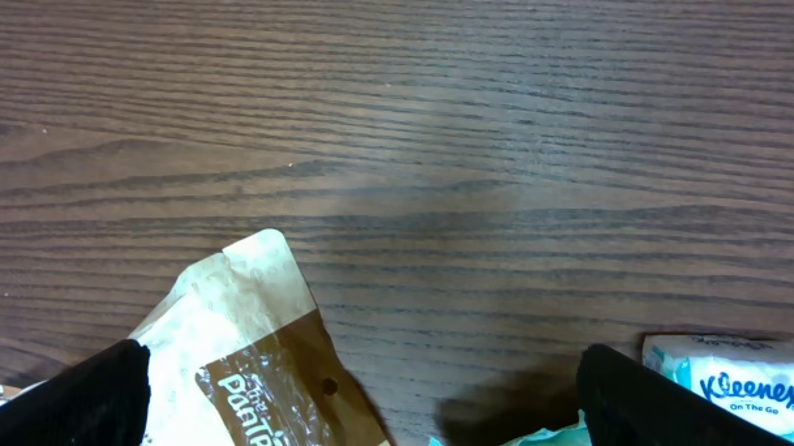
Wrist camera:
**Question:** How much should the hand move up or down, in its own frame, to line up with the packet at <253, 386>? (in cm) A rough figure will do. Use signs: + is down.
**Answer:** 8

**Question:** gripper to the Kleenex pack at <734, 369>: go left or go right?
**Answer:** right

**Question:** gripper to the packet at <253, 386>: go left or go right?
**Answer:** left

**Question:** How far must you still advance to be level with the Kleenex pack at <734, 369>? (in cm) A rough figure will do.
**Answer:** 4

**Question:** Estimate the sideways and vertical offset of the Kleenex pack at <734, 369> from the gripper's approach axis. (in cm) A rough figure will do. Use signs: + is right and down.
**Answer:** [12, 4]

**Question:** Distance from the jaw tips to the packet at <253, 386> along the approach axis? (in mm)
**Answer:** 63

